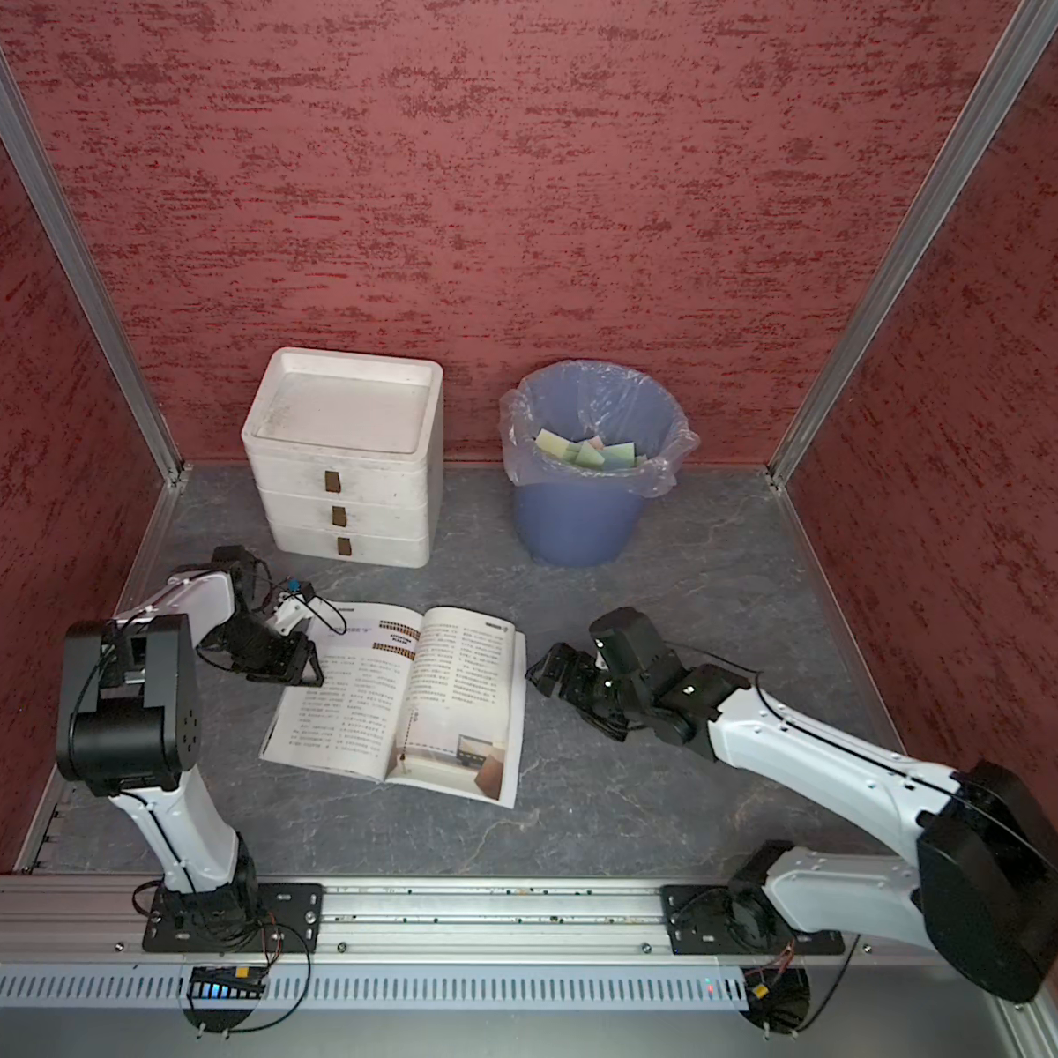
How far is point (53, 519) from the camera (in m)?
0.906
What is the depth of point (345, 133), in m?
0.812
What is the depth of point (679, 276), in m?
0.965
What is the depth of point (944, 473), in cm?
86.8
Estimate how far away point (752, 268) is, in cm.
95.3
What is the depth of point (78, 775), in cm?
49.3
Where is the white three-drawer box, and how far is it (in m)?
(346, 452), 0.907 m
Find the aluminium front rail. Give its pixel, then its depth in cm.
(381, 925), 76.7 cm
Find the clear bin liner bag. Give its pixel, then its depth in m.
(566, 400), 1.006 m
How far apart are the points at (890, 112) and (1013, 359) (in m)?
0.344
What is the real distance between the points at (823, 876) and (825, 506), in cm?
74.0
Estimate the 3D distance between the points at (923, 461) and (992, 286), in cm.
23.5
